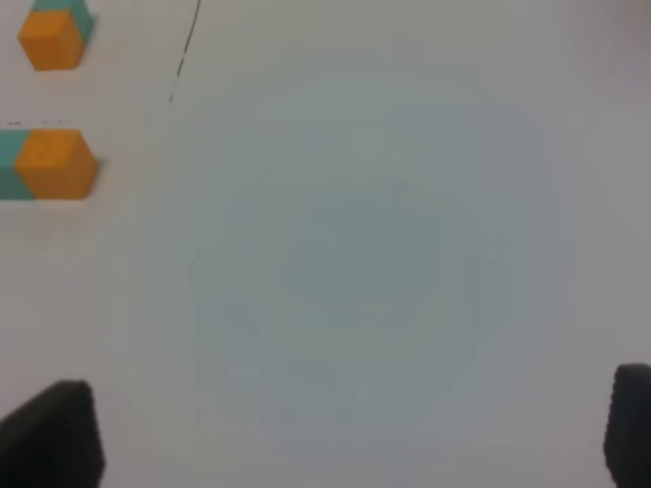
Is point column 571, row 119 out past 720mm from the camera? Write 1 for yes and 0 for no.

0

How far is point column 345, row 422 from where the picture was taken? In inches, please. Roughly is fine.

14in

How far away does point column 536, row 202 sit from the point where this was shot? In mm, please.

444mm

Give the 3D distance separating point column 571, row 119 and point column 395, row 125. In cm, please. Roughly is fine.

14cm

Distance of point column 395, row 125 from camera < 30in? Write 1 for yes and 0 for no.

1

